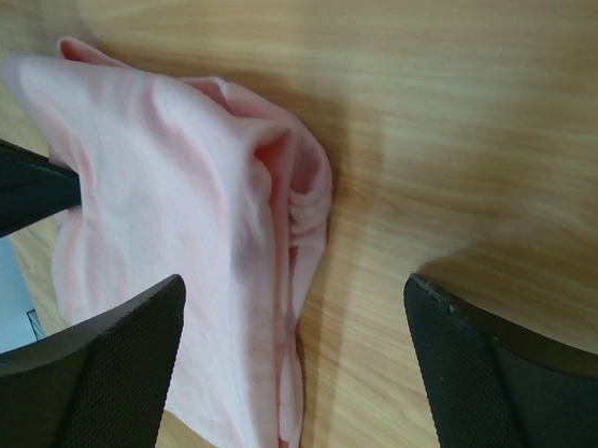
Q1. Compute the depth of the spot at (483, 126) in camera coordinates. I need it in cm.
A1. 11.4 cm from the camera.

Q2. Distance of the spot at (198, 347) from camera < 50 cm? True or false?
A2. true

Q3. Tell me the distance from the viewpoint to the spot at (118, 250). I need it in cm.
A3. Approximately 26.0 cm.

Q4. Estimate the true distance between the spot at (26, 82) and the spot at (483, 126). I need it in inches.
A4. Somewhere around 9.5 in.

